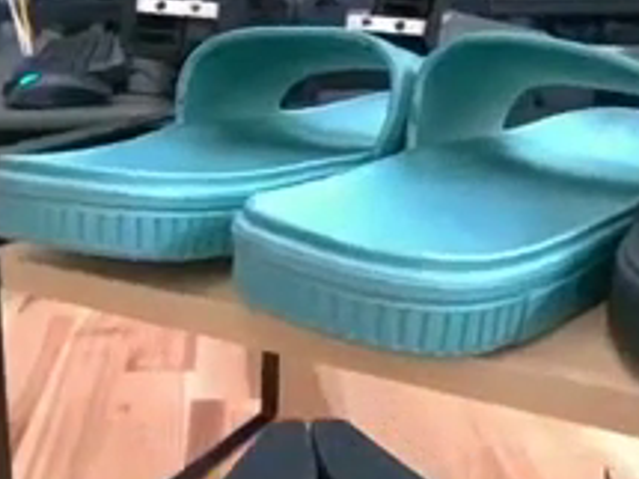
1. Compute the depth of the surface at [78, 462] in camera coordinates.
Close to 19.1 inches.
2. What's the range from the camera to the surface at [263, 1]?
Roughly 22.3 inches.
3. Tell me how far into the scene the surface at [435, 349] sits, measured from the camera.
9.3 inches.
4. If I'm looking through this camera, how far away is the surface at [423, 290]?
It's about 9.1 inches away.
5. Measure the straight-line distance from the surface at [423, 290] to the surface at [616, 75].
5.8 inches
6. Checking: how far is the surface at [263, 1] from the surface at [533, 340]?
I'd say 14.3 inches.
